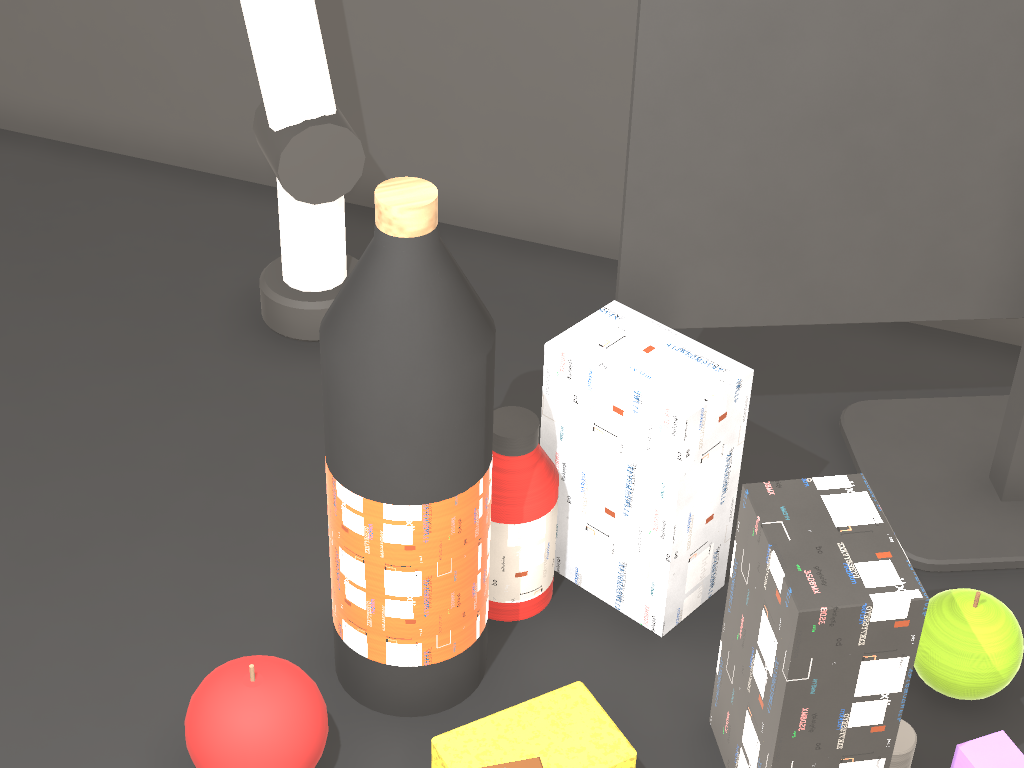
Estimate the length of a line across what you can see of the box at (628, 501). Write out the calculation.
Actual span: about 17.8 cm
Endpoints: (614, 607), (654, 320)
Span in the image = sqrt((654 - 614)^2 + (607 - 320)^2) = 290 px
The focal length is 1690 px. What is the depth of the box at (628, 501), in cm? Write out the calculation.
Distance = focal length * actual span / span in the image = 1690 * 17.8 / 290 = 103.7 cm
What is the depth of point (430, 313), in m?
0.806
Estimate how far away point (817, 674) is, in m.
0.801
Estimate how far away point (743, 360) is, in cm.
123.4
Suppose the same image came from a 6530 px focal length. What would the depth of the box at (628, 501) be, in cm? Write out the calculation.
Distance = focal length * actual span / span in the image = 6530 * 17.8 / 290 = 400.8 cm
